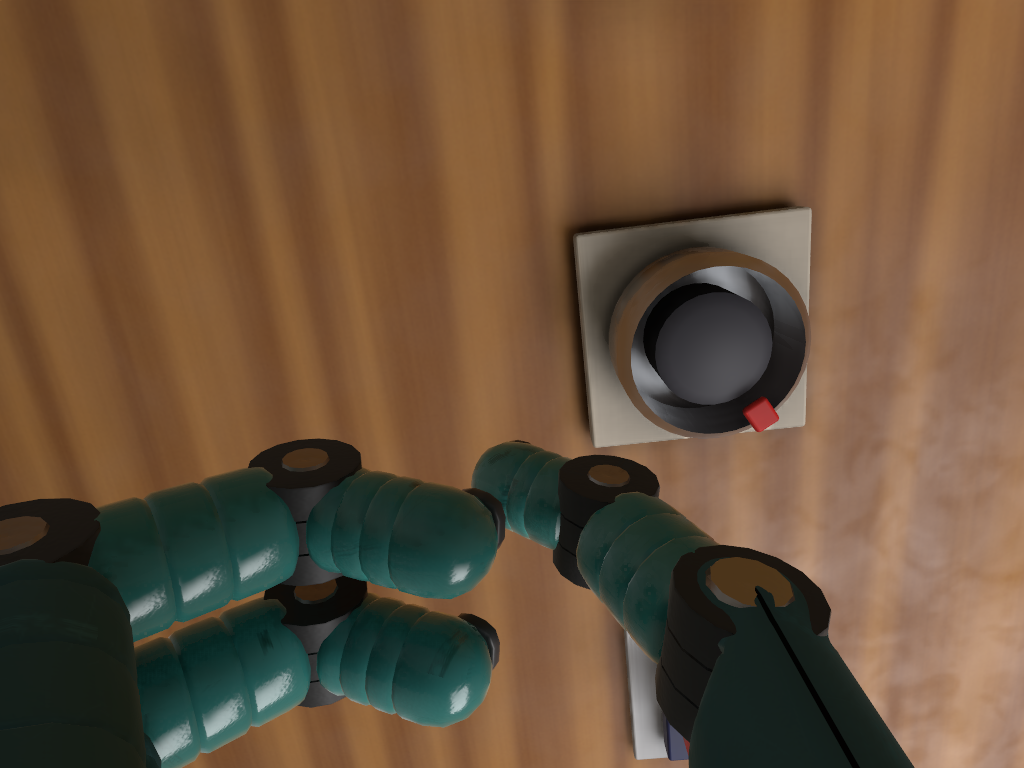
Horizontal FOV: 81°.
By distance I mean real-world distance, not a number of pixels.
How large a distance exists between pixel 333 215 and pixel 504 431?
141 millimetres

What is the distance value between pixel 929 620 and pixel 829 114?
0.30 m

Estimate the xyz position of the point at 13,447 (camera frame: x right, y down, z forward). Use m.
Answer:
(-0.279, 0.035, 0.334)

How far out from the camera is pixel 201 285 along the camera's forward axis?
1.000 ft

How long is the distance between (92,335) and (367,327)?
0.476 feet

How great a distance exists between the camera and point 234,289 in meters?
0.30

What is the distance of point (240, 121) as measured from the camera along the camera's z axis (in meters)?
0.28

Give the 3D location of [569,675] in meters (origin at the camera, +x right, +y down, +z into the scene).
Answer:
(0.036, 0.184, 0.377)

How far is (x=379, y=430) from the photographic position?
12.90 inches

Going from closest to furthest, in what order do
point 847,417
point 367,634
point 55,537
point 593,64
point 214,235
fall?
point 55,537 → point 367,634 → point 593,64 → point 214,235 → point 847,417

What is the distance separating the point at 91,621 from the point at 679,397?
277 millimetres

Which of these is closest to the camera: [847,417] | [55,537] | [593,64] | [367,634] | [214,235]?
[55,537]

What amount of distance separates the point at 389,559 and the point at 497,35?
0.26 metres

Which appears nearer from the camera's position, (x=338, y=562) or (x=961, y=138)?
(x=338, y=562)

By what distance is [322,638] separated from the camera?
0.295 feet

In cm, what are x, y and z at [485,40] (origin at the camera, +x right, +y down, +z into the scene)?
(-1.2, -15.4, 26.9)

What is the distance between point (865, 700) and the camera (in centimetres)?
6.5

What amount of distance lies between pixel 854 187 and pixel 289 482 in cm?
30.1

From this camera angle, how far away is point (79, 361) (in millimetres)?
318

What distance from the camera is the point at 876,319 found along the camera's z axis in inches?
12.00

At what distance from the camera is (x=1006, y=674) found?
0.37 metres

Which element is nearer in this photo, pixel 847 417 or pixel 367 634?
pixel 367 634

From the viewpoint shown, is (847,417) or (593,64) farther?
(847,417)
